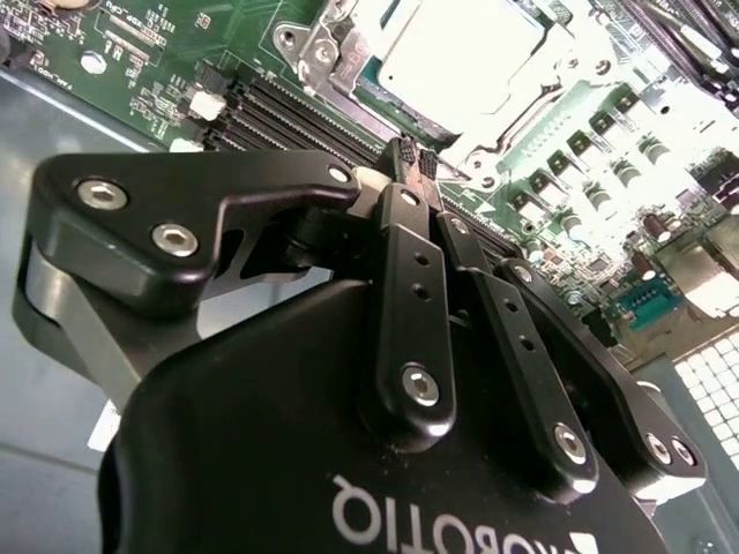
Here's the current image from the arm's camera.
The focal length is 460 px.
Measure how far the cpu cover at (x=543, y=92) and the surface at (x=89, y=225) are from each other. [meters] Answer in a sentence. From the cpu cover at (x=543, y=92) to the surface at (x=89, y=225) it is 0.148 m.
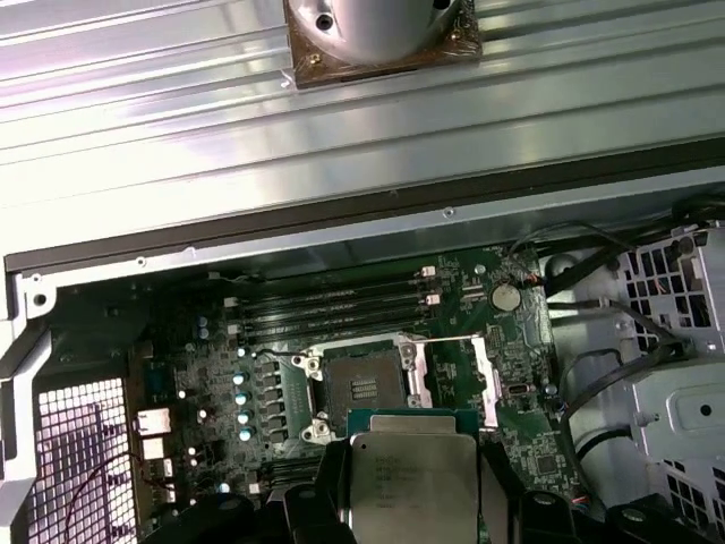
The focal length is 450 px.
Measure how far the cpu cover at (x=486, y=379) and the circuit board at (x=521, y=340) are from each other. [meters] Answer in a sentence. From the cpu cover at (x=486, y=379) to the circuit board at (x=521, y=340) it is 0.065 m.
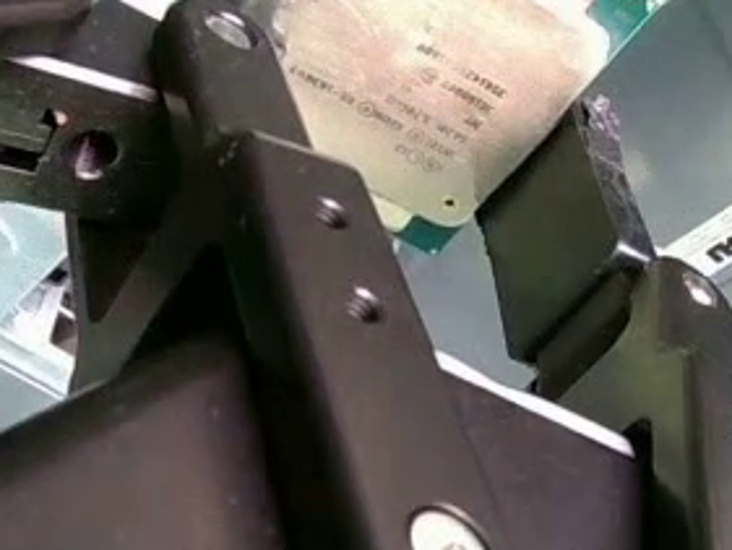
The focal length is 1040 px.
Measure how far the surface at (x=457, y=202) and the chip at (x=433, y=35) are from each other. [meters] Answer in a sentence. From the surface at (x=457, y=202) to the chip at (x=433, y=35) it is 0.029 m.
